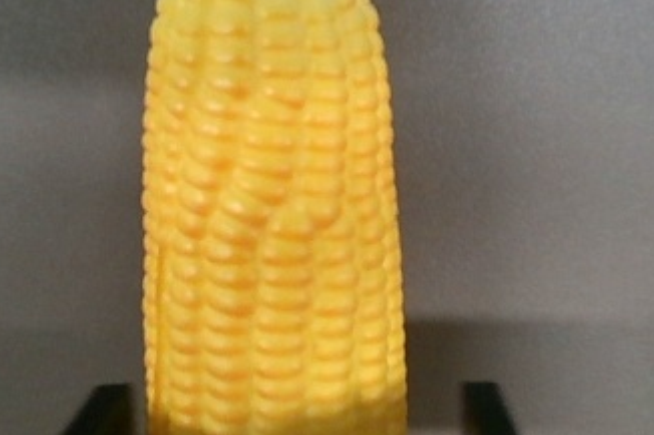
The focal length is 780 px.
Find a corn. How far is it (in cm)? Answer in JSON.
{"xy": [275, 371], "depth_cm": 12.5}
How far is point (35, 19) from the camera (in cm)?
14.8
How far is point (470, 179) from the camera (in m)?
0.156
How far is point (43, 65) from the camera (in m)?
0.150
